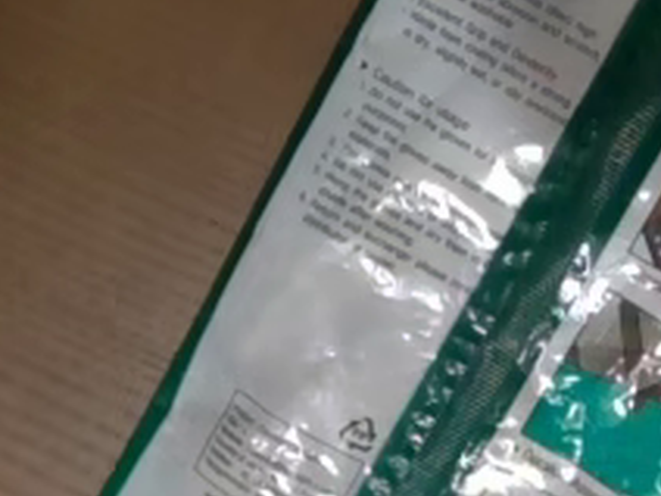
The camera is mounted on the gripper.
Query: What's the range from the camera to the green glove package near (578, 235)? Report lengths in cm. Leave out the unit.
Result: 21.2
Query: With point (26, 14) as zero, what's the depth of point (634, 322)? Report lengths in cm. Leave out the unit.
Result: -4.2
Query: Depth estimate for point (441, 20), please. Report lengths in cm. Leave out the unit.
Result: 21.9
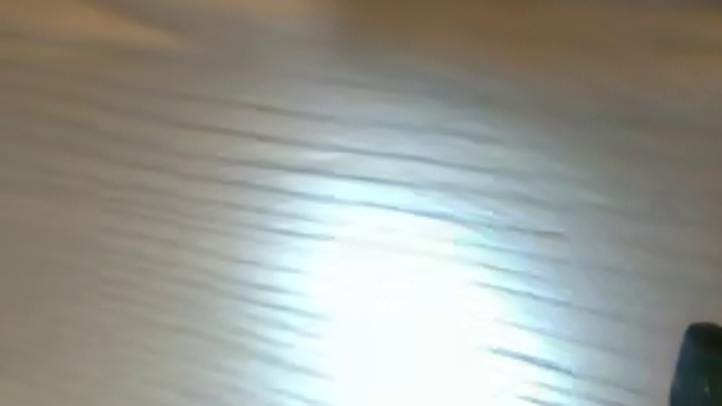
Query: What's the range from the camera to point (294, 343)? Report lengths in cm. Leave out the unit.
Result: 16.5
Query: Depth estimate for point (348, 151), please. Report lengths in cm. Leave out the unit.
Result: 14.8
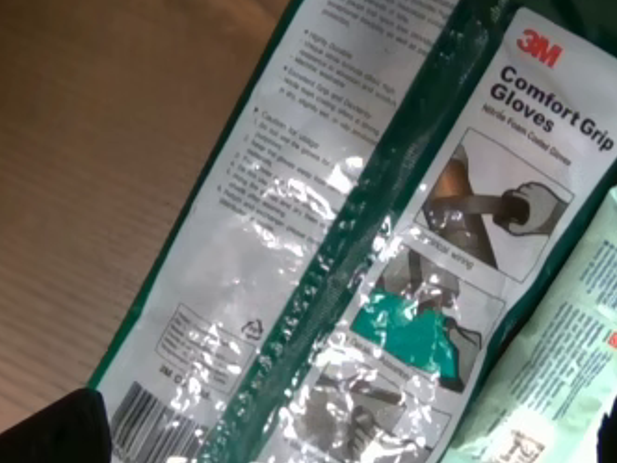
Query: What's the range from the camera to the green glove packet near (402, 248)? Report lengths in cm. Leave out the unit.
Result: 21.7
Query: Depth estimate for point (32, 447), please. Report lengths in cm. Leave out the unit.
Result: 7.7
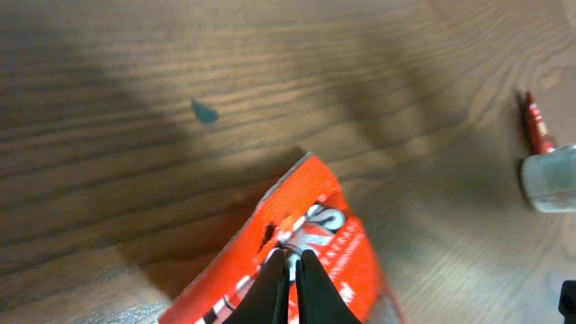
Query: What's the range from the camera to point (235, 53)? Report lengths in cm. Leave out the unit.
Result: 17.9
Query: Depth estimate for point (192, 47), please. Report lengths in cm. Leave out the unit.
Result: 16.5
